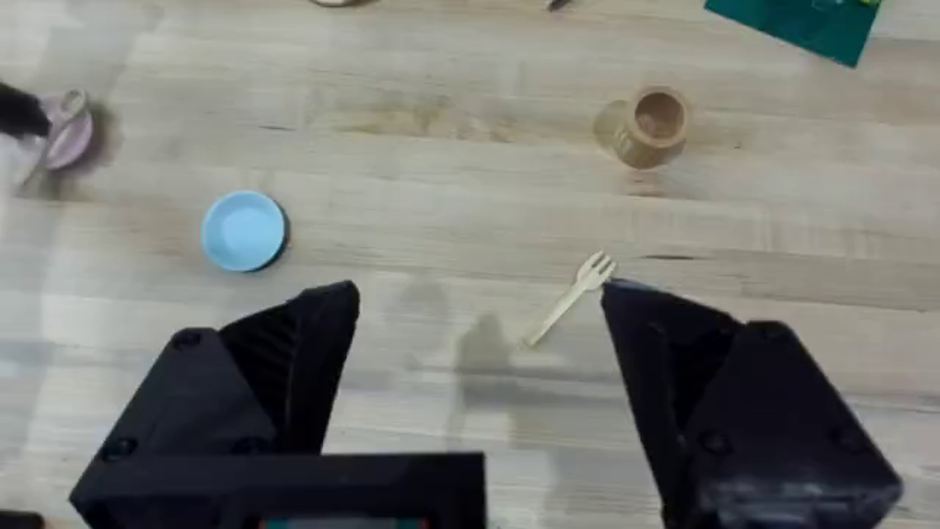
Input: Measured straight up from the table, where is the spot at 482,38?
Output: 0.0 cm.
